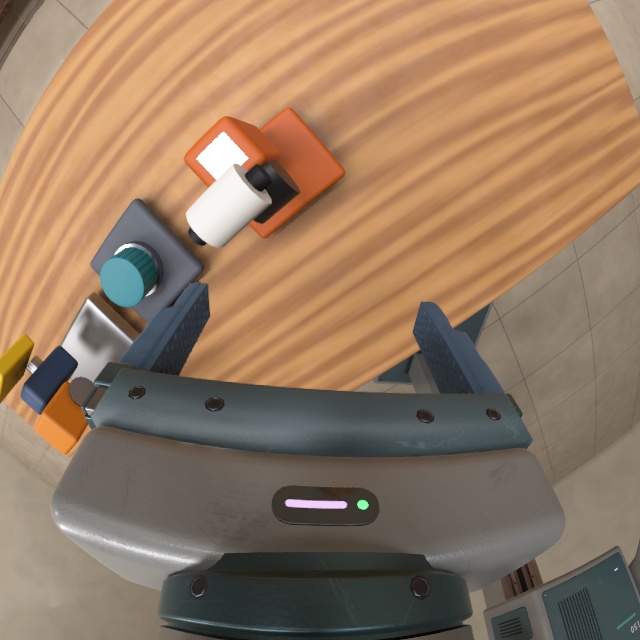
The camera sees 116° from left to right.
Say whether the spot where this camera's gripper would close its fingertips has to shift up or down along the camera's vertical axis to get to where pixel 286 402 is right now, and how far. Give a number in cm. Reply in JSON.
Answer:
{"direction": "down", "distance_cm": 2.6}

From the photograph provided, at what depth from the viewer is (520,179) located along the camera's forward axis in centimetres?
43.5

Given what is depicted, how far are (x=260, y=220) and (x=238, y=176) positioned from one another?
138 mm

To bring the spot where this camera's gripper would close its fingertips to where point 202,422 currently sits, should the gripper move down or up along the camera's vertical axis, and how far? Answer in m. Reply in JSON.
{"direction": "down", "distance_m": 0.029}

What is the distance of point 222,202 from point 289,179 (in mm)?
155

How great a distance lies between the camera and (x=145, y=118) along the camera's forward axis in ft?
1.238

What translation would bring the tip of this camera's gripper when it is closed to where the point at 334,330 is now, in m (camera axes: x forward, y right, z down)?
(0.421, 0.030, 0.026)

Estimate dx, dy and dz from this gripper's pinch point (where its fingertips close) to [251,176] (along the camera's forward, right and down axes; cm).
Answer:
(1.1, -3.8, -8.0)

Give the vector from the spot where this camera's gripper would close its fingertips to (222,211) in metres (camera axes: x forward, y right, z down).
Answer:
(0.011, -0.055, -0.059)

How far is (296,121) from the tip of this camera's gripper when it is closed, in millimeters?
334

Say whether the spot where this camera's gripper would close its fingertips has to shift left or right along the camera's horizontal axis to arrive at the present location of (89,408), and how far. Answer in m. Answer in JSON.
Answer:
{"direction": "left", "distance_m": 0.063}

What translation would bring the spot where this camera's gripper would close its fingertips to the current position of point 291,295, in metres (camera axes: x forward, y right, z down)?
(0.383, -0.046, -0.036)

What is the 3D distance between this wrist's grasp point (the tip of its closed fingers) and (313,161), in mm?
317

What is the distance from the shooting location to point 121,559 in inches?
1.53

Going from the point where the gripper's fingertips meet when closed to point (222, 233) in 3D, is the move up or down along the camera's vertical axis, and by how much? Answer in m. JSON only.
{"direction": "up", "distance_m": 0.048}

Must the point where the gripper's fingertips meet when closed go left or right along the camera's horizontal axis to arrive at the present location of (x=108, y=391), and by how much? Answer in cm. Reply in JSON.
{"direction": "left", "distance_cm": 5.0}

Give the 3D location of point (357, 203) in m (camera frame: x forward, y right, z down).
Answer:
(0.466, 0.058, -0.181)

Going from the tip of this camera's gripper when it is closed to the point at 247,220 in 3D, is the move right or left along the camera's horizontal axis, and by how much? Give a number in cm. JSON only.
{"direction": "left", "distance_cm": 4.2}

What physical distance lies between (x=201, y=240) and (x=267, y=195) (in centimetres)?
5.3

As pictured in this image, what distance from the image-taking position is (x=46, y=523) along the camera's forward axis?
2.347 meters
